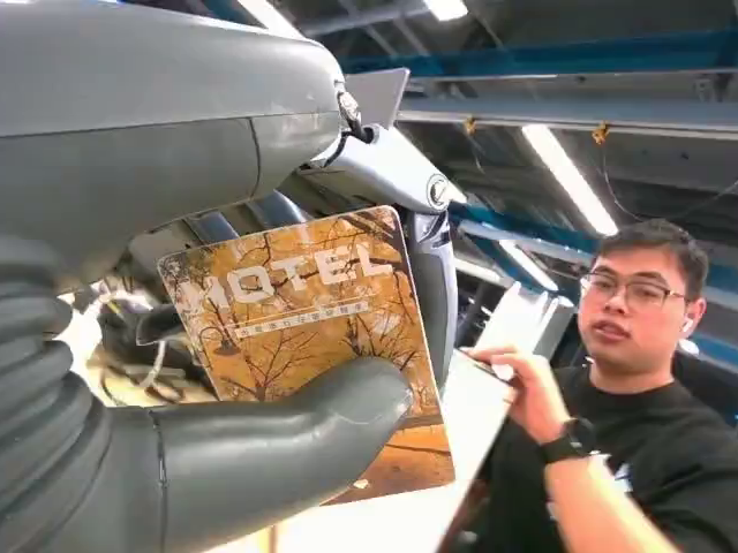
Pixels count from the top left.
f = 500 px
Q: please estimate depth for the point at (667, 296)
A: 66.2 cm from the camera.
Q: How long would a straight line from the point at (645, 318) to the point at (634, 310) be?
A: Roughly 1.9 cm.
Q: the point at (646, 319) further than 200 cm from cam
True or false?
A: false
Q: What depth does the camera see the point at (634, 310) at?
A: 67.5 cm, roughly.
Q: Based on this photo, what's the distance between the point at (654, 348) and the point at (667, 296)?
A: Roughly 7.9 cm.
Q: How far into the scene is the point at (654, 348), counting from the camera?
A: 68.3 cm or so.
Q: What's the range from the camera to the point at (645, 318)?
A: Close to 67.3 cm.
